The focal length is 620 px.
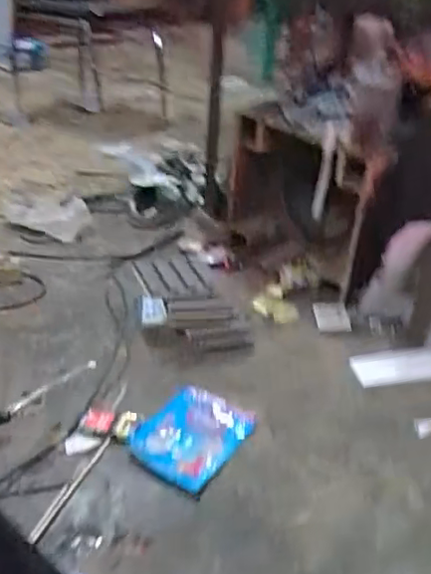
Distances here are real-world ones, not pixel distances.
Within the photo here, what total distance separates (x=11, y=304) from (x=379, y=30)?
162.3 cm

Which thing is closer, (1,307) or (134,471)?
(134,471)

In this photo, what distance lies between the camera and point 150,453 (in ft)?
3.48

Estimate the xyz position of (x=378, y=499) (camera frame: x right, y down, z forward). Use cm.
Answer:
(26.9, 35.2, 98.1)

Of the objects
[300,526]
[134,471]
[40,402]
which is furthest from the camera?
[40,402]

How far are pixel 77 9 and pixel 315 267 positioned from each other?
1399 mm

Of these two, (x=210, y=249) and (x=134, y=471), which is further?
(x=210, y=249)

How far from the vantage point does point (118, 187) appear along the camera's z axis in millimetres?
1997

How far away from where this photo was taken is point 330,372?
1.26 m

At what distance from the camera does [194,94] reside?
2621 millimetres

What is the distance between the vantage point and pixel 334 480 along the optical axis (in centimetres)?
98.8

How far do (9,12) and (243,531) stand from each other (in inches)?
92.05

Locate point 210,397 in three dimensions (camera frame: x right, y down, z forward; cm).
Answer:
(-0.9, 21.6, 119.6)

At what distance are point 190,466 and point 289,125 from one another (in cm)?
79.8

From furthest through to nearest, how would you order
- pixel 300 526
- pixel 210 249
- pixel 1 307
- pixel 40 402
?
1. pixel 210 249
2. pixel 1 307
3. pixel 40 402
4. pixel 300 526

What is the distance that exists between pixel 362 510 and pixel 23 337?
784 mm

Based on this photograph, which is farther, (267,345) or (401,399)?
(267,345)

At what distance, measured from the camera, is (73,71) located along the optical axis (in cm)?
275.3

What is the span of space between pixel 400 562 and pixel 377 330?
0.68 m

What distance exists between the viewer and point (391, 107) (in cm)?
129.2

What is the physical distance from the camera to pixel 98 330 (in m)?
1.31

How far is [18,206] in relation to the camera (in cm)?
174.7

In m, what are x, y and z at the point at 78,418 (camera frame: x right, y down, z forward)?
(-0.250, 0.242, 1.142)
